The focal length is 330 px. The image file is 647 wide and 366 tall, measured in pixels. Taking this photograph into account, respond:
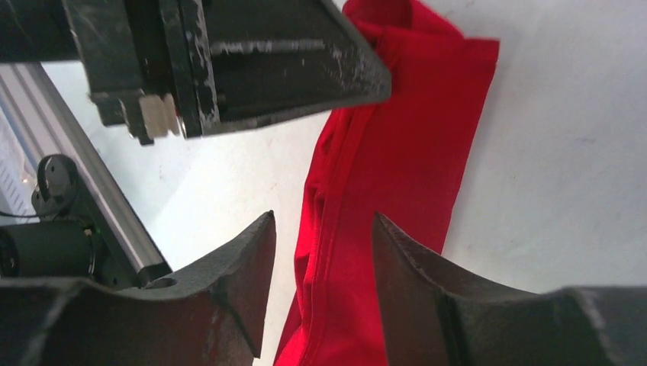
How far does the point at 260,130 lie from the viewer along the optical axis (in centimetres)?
23.1

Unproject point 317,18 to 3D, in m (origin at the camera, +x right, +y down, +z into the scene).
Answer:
(-0.003, -0.058, 0.115)

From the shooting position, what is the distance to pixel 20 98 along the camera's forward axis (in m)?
0.364

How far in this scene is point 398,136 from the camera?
166mm

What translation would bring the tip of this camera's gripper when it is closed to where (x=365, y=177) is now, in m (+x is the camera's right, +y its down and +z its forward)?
(0.022, -0.020, 0.021)

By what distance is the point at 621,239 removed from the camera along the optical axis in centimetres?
14.7

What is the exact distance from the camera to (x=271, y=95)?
113mm

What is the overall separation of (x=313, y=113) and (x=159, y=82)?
0.053 m

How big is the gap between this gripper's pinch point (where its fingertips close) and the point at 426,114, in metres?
0.073

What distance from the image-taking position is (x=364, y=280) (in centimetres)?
17.2

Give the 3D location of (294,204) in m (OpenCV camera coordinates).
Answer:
(-0.021, 0.014, 0.219)

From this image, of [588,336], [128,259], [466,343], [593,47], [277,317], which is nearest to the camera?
[588,336]

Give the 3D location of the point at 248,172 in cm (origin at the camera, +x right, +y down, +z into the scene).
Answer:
(-5.6, -0.7, 23.6)

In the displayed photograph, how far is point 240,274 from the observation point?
86 millimetres

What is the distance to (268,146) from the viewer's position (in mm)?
228

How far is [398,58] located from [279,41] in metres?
0.062

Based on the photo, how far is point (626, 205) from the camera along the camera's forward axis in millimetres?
146

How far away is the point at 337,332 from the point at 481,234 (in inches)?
3.64

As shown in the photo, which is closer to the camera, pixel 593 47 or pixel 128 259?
pixel 593 47

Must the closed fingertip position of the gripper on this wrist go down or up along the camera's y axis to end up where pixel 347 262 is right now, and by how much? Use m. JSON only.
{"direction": "down", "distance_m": 0.024}

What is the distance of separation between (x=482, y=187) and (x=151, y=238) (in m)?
0.265

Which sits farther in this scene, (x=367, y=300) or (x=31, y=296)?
(x=367, y=300)

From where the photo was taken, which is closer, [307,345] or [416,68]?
[416,68]

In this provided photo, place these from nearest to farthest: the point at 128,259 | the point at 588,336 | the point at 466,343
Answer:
the point at 588,336 → the point at 466,343 → the point at 128,259

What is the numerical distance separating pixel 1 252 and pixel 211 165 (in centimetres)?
17.2

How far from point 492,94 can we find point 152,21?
0.156 metres

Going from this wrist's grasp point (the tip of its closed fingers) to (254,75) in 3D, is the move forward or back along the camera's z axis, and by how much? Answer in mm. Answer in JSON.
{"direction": "back", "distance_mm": 41}
